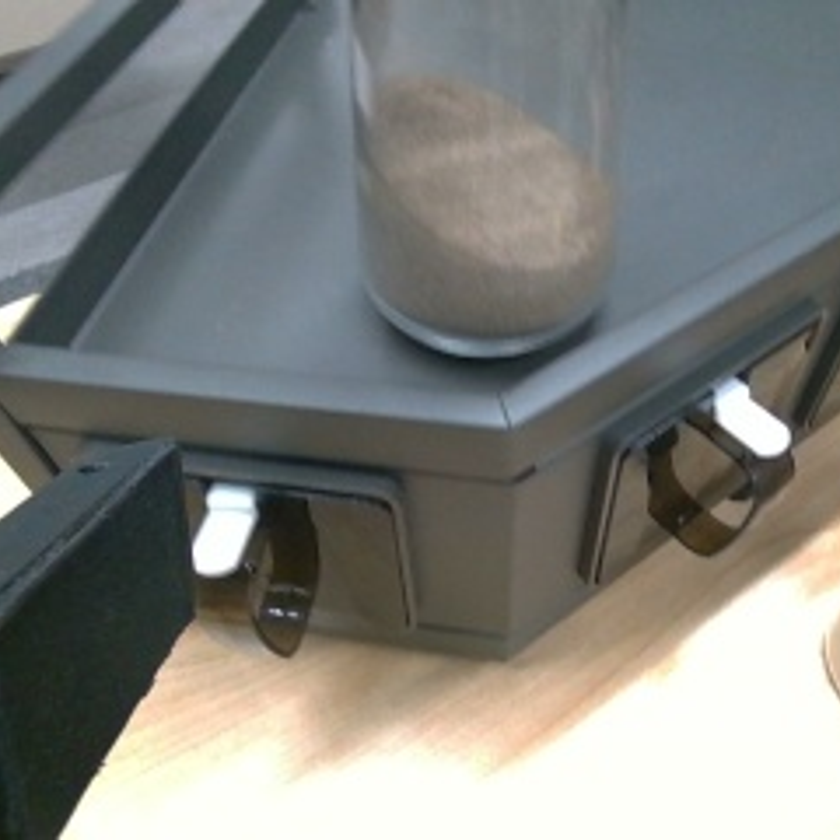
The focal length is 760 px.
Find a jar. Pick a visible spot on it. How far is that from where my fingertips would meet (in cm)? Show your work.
Where the fingertips would meet: at (523, 471), depth ≈ 11.4 cm
Jar: at (481, 75), depth ≈ 14.5 cm
Ahead = object depth - fingertip depth = 14.5 - 11.4 = 3.1 cm
Right of the fingertips ≈ -0.5 cm
Down from the fingertips ≈ -7.4 cm
Straight-line distance = √(ahead² + right² + down²) = √(3.1² + (-0.5)² + (-7.4)²) = 8.0 cm
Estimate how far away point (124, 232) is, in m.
0.217
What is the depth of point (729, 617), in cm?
25.3
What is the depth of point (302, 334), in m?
0.196
